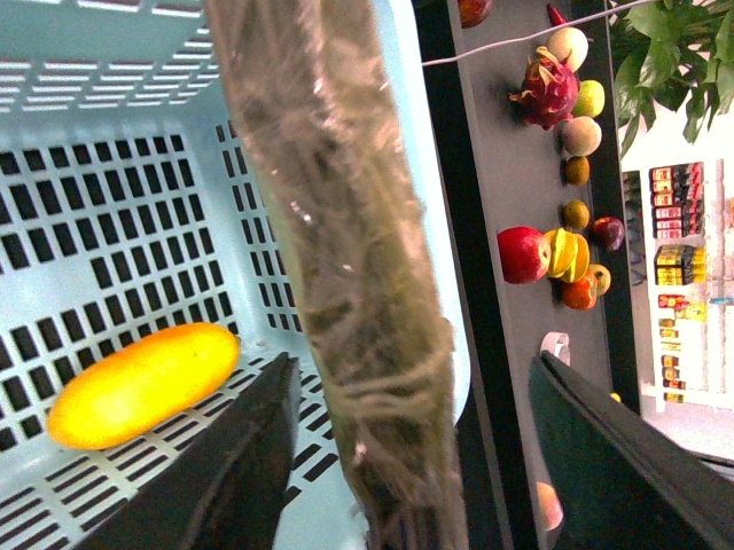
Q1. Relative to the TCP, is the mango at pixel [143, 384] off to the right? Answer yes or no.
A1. No.

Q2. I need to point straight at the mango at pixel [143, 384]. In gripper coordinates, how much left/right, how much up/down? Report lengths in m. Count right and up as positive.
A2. [-0.151, -0.133]

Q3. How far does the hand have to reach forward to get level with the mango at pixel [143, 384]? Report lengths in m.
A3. 0.138

